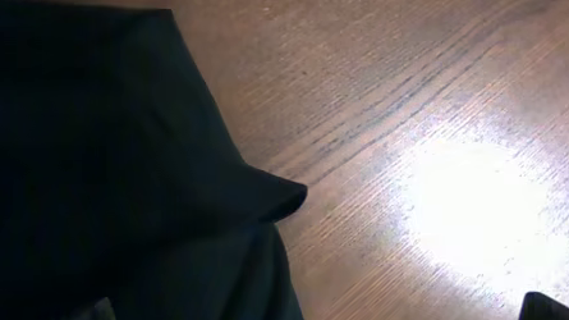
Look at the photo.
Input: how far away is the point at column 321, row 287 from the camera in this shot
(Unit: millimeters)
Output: 250
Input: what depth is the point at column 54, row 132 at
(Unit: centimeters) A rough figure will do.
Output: 20
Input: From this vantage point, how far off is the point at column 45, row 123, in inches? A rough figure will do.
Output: 8
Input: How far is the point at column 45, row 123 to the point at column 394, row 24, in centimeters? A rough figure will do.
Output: 20
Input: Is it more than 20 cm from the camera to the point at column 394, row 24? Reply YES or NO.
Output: YES.
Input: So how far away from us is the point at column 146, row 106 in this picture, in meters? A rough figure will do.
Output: 0.21
